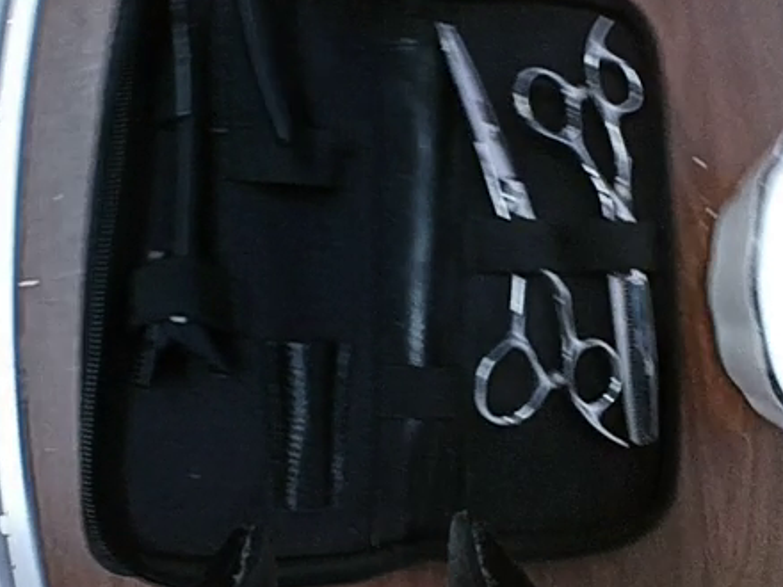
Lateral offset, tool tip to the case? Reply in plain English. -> To line the gripper up with the case, it needs to move 0.4 centimeters left.
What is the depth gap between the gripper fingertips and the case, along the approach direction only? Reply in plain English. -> Only counting the approach direction, the case is forward of the fingertip plane by 10.8 centimeters.
